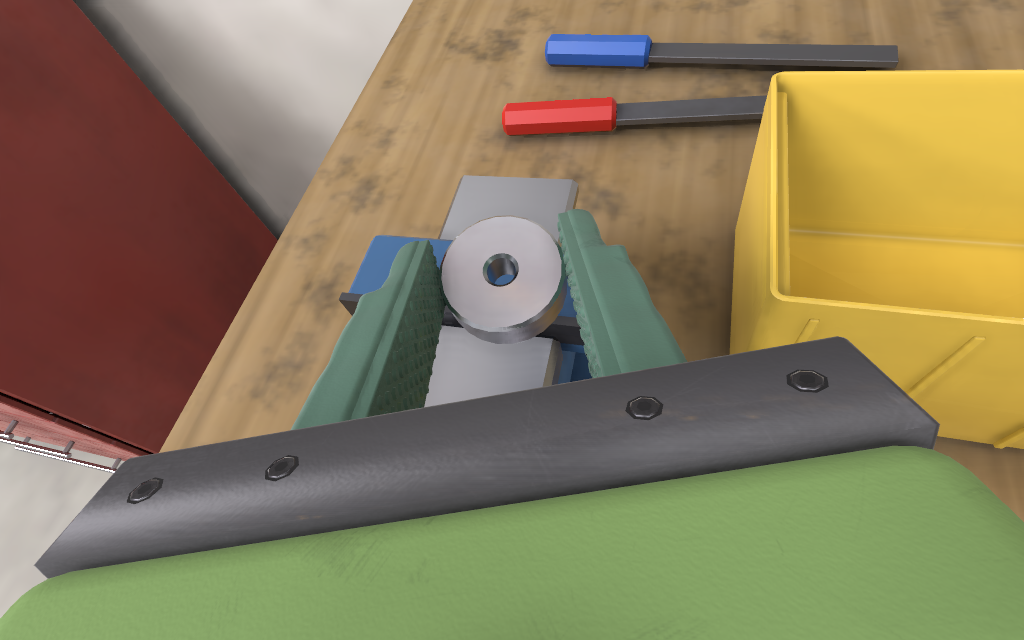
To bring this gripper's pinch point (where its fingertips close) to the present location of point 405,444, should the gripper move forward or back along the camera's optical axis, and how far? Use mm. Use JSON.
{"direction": "back", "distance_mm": 112}

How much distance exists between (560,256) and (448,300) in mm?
41

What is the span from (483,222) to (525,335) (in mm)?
43

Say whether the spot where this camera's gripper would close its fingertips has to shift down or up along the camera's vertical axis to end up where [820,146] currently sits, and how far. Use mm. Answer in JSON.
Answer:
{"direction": "up", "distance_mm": 82}

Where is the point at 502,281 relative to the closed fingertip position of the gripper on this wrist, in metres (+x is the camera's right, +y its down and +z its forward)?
(0.000, 0.004, 0.056)

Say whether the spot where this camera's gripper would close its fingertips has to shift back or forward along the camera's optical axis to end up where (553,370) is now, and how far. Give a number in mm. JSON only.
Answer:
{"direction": "forward", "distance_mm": 40}

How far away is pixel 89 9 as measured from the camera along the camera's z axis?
0.934 meters

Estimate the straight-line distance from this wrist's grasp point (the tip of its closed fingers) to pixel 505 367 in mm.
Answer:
60

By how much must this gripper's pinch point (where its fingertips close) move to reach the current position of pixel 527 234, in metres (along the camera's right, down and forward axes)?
(0.010, -0.008, -0.003)

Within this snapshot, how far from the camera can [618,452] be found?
0.063 m

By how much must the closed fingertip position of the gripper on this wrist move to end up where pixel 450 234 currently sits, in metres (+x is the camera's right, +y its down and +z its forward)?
(-0.029, -0.024, 0.098)

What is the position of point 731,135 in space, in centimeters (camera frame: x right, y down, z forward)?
(18.3, -15.4, 43.8)

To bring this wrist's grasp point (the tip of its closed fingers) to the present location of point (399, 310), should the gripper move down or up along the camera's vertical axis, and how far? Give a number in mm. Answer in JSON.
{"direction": "down", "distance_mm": 19}

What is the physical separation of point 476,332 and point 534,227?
4.2 cm

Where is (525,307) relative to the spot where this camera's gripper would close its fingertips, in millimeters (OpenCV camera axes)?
(9, 18, -12)

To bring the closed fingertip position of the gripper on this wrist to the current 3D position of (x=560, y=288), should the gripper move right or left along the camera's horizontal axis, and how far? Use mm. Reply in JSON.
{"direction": "right", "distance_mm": 20}

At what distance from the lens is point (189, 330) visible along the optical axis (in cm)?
114.5

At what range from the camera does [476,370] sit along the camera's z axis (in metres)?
0.228

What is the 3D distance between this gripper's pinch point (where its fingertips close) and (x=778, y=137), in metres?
0.182

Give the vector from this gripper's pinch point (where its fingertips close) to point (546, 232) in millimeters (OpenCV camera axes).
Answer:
(16, -8, -3)
